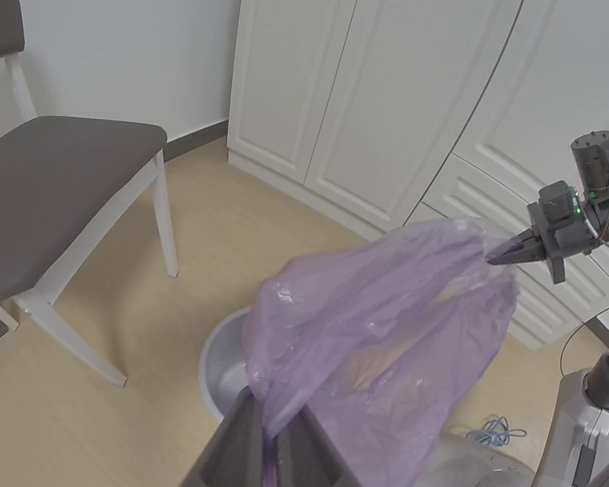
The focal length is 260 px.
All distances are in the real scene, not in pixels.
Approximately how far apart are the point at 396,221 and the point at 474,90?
479 mm

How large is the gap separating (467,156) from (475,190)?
10.4 cm

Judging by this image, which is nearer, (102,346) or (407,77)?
(102,346)

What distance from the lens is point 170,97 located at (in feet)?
2.94

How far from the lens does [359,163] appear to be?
863mm

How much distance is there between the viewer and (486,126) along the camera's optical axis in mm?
608

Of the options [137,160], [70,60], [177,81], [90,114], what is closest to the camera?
[137,160]

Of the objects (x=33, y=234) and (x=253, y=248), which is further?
(x=253, y=248)

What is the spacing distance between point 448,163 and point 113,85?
3.580ft

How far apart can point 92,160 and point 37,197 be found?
0.342 feet

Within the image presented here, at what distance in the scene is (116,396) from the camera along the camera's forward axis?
1.437 ft

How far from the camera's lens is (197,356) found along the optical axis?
22.33 inches

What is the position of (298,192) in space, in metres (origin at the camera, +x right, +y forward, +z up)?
(-0.023, 1.066, 0.210)

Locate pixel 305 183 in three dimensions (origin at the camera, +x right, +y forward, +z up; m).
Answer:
(0.004, 1.014, 0.233)

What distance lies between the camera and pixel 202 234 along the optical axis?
2.724 feet

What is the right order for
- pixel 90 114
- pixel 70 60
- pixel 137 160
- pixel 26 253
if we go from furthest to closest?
pixel 90 114 > pixel 70 60 > pixel 137 160 > pixel 26 253

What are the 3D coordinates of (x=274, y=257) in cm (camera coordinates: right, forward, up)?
(-9.8, 84.9, -4.4)

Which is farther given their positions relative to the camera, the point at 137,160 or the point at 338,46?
the point at 338,46

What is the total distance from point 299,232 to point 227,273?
12.71 inches

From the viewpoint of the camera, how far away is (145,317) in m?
0.59

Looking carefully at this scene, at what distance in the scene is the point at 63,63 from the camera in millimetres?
458

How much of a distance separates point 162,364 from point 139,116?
0.88 m

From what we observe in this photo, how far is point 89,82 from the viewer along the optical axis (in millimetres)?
569
